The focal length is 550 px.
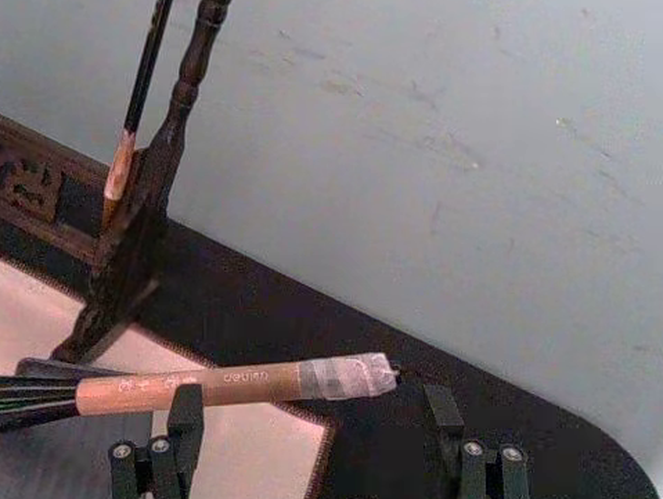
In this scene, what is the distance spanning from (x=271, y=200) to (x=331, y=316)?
0.11m

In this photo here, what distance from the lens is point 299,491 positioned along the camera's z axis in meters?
0.29

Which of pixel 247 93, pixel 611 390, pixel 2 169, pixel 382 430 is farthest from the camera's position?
pixel 611 390

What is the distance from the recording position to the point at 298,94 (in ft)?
1.39

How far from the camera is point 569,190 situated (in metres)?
0.41

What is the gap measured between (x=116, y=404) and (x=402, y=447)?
0.724ft

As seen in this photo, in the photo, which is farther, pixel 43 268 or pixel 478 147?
pixel 478 147

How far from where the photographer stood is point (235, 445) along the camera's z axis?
0.30 meters

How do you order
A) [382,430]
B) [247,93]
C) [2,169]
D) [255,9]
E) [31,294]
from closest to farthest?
1. [2,169]
2. [31,294]
3. [382,430]
4. [255,9]
5. [247,93]

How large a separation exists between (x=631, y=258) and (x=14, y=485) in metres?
0.42

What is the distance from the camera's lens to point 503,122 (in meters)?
0.40

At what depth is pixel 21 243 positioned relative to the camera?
35.7 centimetres

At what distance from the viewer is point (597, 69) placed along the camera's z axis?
37.9cm

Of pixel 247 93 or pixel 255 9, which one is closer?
pixel 255 9

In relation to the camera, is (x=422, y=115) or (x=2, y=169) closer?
(x=2, y=169)

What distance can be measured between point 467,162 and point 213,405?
0.30 m

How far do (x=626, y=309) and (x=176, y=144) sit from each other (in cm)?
36.4

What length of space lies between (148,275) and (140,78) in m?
0.14

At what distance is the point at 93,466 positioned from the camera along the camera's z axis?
0.21 meters

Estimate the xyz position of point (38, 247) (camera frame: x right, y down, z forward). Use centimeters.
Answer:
(-20.2, -0.1, 35.9)

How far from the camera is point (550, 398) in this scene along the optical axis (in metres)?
0.48

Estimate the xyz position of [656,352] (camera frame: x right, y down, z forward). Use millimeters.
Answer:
(253, 80, 448)

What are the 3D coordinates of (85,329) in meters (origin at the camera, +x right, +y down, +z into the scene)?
(-0.130, 0.042, 0.279)
